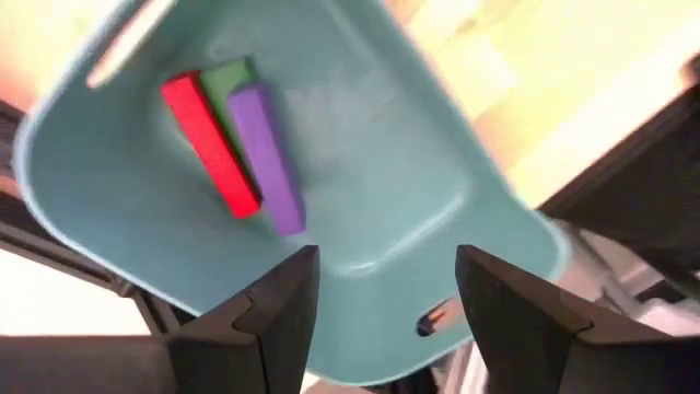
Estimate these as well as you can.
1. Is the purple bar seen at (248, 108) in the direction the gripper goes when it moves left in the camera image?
yes
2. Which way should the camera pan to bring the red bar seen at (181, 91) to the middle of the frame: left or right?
left
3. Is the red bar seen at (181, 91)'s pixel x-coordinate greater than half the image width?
no
